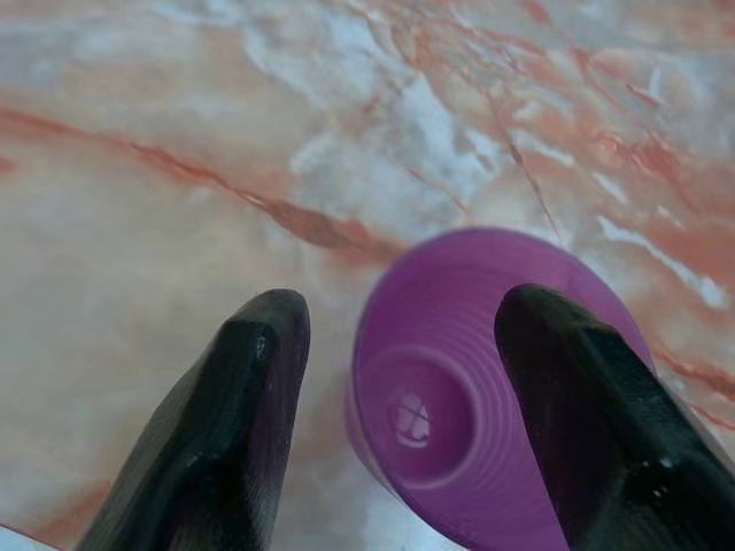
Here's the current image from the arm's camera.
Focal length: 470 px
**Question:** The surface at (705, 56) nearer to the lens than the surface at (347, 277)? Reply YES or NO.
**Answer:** NO

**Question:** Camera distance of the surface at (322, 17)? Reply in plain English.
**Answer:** That's 25.1 cm.

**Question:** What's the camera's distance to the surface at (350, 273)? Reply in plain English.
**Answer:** Somewhere near 19.0 cm.

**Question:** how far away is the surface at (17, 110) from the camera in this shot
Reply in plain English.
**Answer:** The depth is 18.8 cm.

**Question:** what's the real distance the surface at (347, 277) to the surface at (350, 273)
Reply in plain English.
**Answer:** Looks like 0.2 cm.

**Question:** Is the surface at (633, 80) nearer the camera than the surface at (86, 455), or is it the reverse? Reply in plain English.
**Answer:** Looks like the surface at (86, 455).

